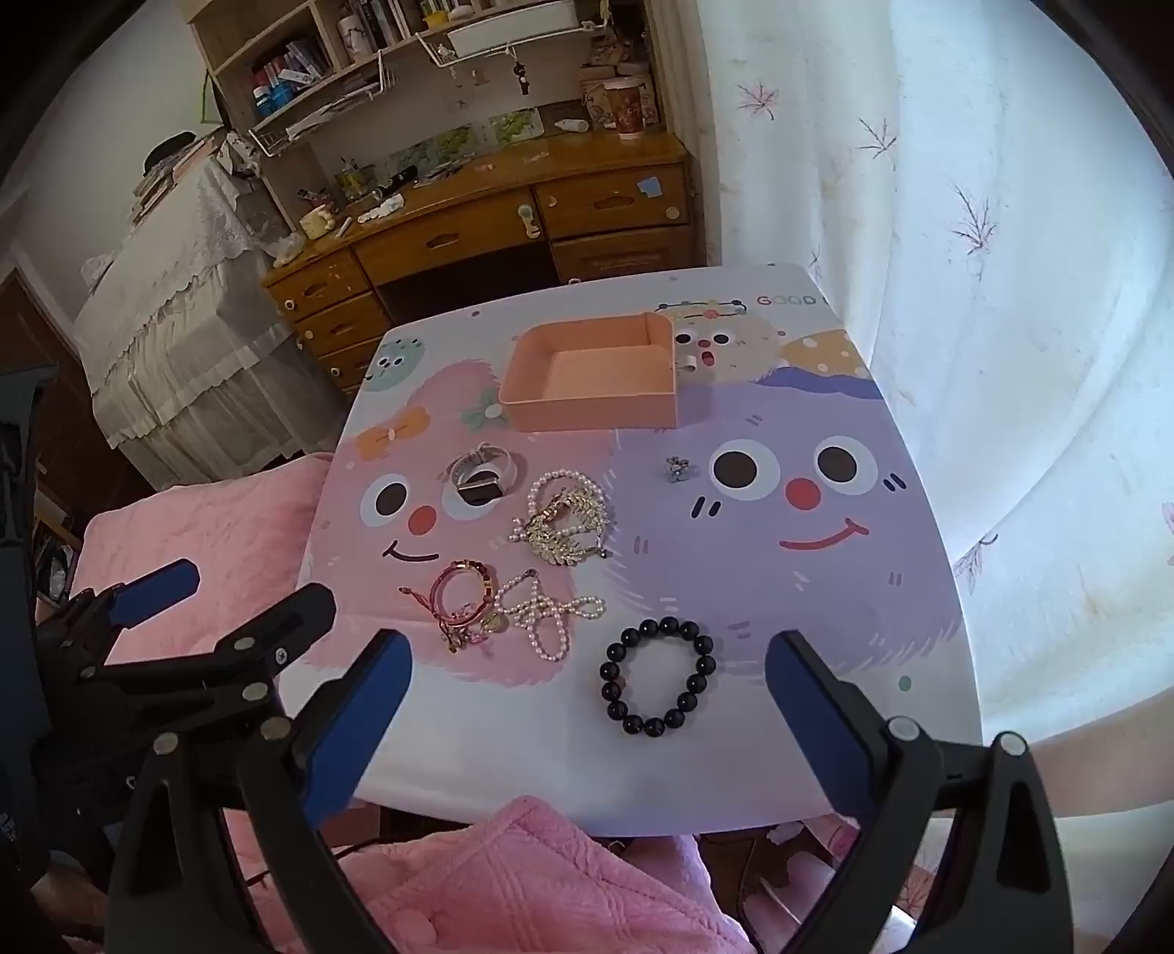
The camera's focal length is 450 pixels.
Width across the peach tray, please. 18.4 cm.
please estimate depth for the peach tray 49.3 cm.
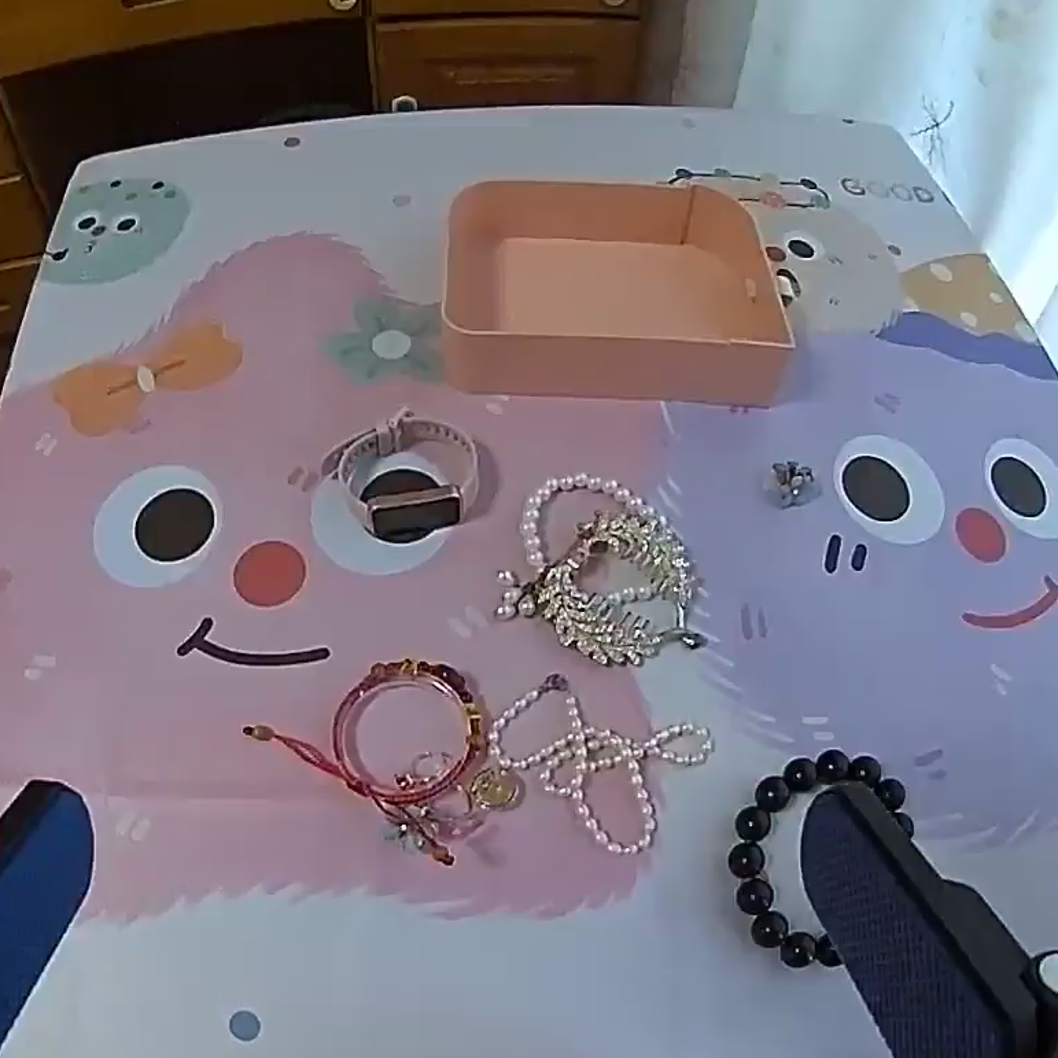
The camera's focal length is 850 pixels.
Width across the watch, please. 6.8 cm.
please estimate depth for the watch 38.8 cm.
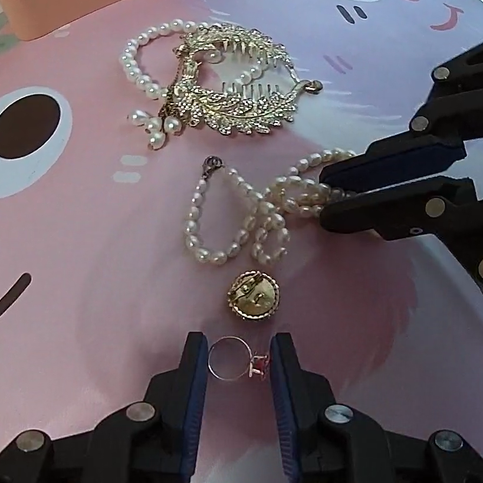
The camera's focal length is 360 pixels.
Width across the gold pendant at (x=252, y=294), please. 1.9 cm.
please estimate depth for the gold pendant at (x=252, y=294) 13.5 cm.
